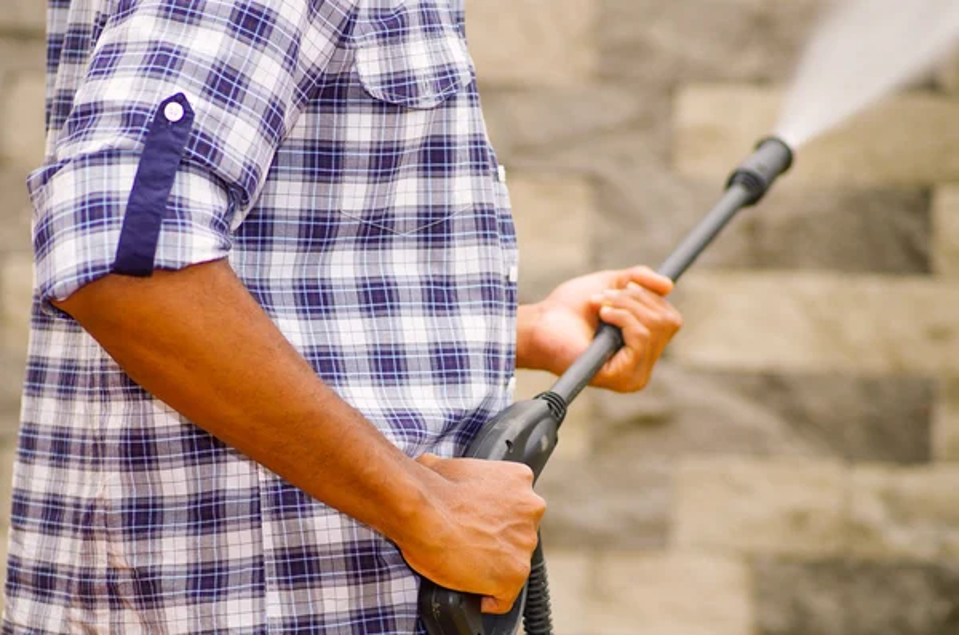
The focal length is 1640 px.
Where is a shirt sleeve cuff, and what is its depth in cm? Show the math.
Location: (101, 219)
Opposite edges: (34, 235), (234, 203)
Size in the image = √((234 - 34)² + (235 - 203)²) = 203 px
Actual size ≈ 13.6 cm
Distance = focal length × actual size / size in the image = 1640 × 13.6 / 203 = 109.9 cm
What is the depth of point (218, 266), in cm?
112.3
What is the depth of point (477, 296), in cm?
128.6
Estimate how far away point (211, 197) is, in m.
1.118
